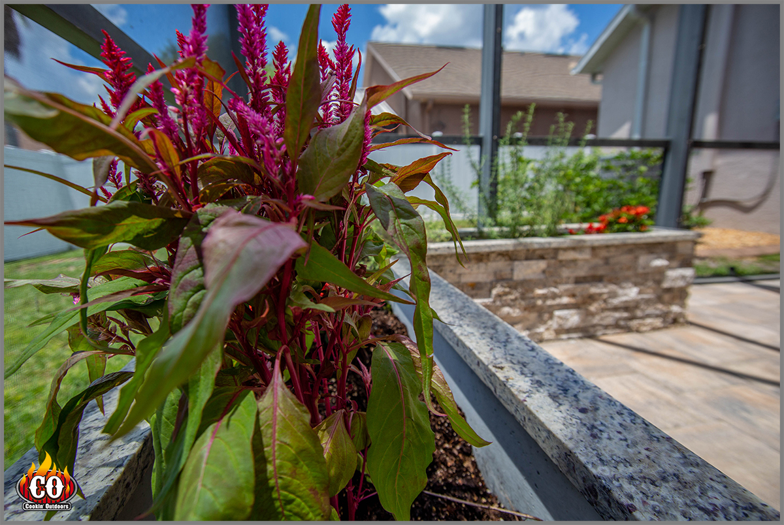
The photo places the speckled granite ledge located at (566, 242) at a depth of 7 ft.
